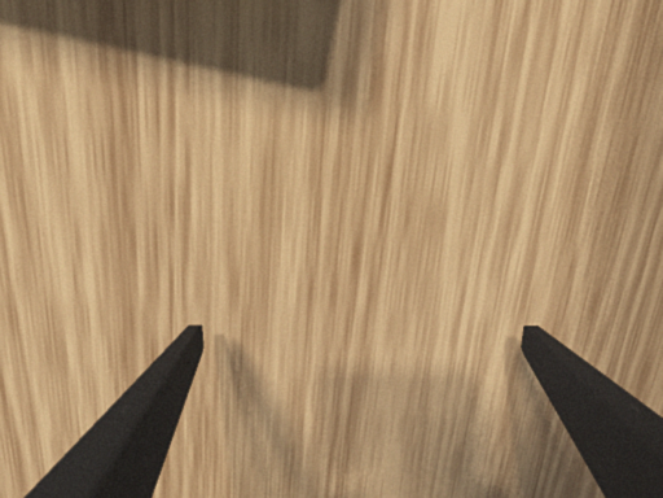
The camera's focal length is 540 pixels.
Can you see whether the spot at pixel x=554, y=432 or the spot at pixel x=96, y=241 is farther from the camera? My answer is the spot at pixel x=554, y=432.
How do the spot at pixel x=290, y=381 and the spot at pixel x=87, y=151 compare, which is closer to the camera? Going with the spot at pixel x=87, y=151.
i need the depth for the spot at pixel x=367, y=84 Around 13.0 centimetres.
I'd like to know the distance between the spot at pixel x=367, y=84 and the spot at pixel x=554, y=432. I'd say 12.0 centimetres.
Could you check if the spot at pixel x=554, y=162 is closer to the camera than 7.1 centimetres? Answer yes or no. no
